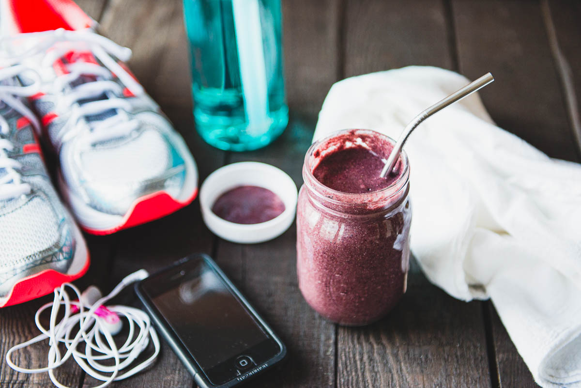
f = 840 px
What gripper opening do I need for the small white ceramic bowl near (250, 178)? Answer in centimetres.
7.9 cm
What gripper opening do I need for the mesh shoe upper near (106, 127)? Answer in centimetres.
8.9 cm
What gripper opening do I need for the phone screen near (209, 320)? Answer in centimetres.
5.1 cm
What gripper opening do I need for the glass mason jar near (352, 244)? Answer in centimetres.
7.6 cm
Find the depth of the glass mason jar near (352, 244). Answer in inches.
21.9 in
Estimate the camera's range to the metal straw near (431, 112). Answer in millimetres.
529 mm
